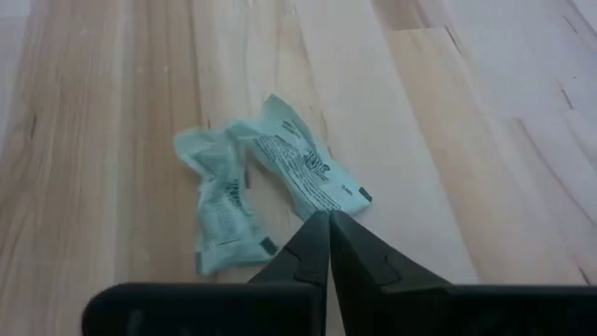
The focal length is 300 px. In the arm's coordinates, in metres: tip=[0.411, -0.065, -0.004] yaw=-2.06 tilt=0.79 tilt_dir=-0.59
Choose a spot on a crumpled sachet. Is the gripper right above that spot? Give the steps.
Crumpled sachet: pixel (303, 168)
Going straight down, the gripper lands at: (324, 229)
Gap right in the image ≈ -0.010 m
Gap up in the image ≈ 0.022 m
Image right, in the arm's axes = (cos(yaw), sin(yaw)) = (cos(-2.06), sin(-2.06)) = (-0.470, -0.883)
Image up, in the arm's axes = (-sin(yaw), cos(yaw)) = (0.883, -0.470)
Move = gap right × image right + gap up × image up = -0.010 × (-0.470, -0.883) + 0.022 × (0.883, -0.470) = (0.024, -0.002) m
Goal = tip + move = (0.411, -0.065) + (0.024, -0.002) = (0.435, -0.067) m
Distance to move = √(0.024² + (-0.002)²) = 0.024 m
Lined up (within 0.02 m)? 0.024 ≥ 0.02, so no
